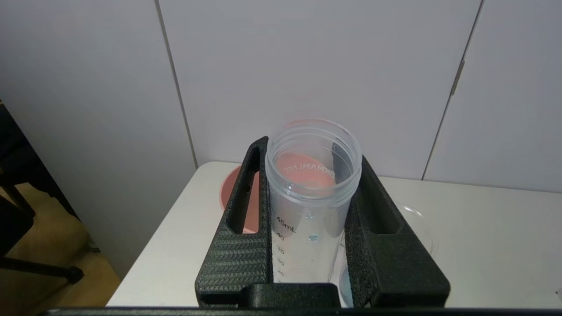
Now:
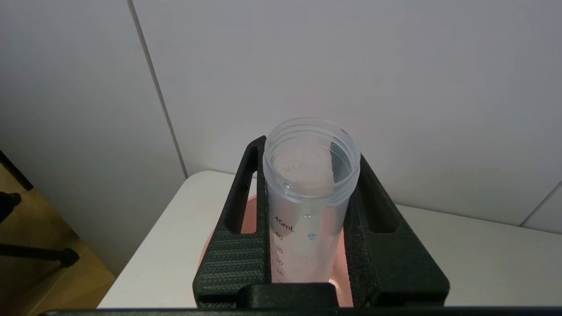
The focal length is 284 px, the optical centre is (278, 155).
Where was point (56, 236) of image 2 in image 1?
[59, 258]
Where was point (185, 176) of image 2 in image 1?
[195, 166]
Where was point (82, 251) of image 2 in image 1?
[86, 269]
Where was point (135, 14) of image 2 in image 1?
[172, 57]
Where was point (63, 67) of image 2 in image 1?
[116, 93]
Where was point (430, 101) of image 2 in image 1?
[349, 100]
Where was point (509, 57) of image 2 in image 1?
[383, 72]
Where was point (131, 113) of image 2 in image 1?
[161, 122]
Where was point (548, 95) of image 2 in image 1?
[408, 92]
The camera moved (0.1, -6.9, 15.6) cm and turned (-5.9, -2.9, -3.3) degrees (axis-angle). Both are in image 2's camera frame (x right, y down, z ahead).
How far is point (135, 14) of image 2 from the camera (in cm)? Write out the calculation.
Same point in image 1: (172, 57)
Lens distortion: small
Corrected for the turn = (172, 57) rotated by (5.9, 2.9, 3.3) degrees = (191, 19)
Shift in x = 191 − 135 = 56 px
Pixels from centre = 191 − 278 = -87 px
Depth = (focal length × move right − pixels from centre × move ahead) ÷ shift = (284 × 0.1 − (-87) × 15.6) ÷ 56 = (28.4 − (-1357.2)) ÷ 56 = 1385.6 ÷ 56 = 24.7 cm
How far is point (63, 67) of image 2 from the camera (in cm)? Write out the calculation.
Same point in image 1: (116, 93)
Lens distortion: small
Corrected for the turn = (116, 93) rotated by (5.9, 2.9, 3.3) degrees = (135, 55)
Shift in x = 135 − 63 = 72 px
Pixels from centre = 135 − 278 = -143 px
Depth = (focal length × move right − pixels from centre × move ahead) ÷ shift = (284 × 0.1 − (-143) × 15.6) ÷ 72 = (28.4 − (-2230.8)) ÷ 72 = 2259.2 ÷ 72 = 31.4 cm
